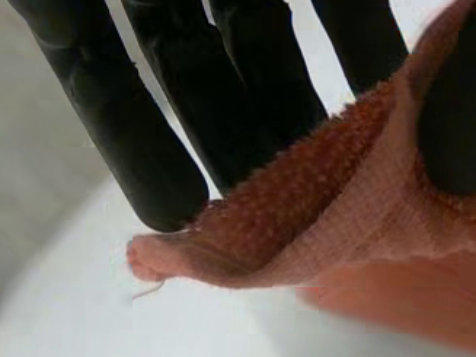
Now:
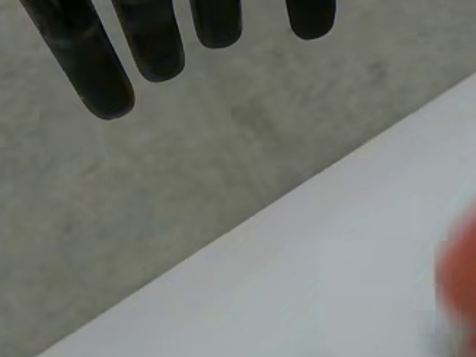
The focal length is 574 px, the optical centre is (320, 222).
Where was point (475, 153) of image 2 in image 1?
out of view
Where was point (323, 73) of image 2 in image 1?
out of view
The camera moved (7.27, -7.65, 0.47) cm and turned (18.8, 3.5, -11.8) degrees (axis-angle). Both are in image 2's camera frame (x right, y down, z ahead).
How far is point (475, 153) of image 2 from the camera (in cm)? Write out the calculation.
Same point in image 1: out of view, so can't triangulate
Depth ≈ 52.6 cm
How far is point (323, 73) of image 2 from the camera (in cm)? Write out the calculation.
Same point in image 1: out of view, so can't triangulate
Depth ≈ 70.9 cm
